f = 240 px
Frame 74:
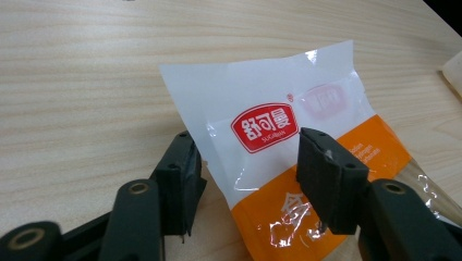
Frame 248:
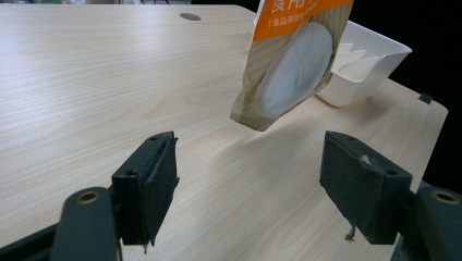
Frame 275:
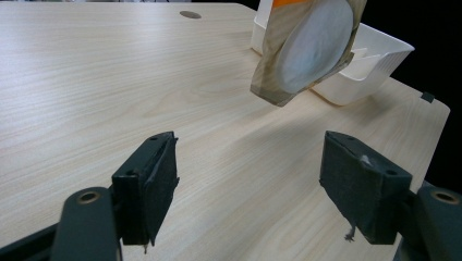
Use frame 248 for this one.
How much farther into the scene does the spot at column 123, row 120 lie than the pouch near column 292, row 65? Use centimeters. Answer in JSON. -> {"answer_cm": 5.1}
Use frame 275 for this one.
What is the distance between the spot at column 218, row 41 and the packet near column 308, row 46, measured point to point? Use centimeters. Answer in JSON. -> {"answer_cm": 28.0}
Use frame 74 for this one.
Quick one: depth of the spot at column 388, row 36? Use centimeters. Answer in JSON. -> {"answer_cm": 31.5}
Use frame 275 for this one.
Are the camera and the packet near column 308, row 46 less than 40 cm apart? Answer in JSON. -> {"answer": true}
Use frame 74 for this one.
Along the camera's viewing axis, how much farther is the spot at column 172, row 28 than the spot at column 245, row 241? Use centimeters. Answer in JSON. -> {"answer_cm": 7.0}
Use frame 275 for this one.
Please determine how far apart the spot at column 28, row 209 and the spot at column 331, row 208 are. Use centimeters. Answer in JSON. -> {"answer_cm": 23.3}
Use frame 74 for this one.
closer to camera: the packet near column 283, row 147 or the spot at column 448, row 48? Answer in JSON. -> {"answer": "packet near column 283, row 147"}
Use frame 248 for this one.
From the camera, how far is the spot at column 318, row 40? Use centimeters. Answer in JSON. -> {"answer_cm": 19.3}
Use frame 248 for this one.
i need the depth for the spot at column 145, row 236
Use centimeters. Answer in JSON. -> {"answer_cm": 7.0}
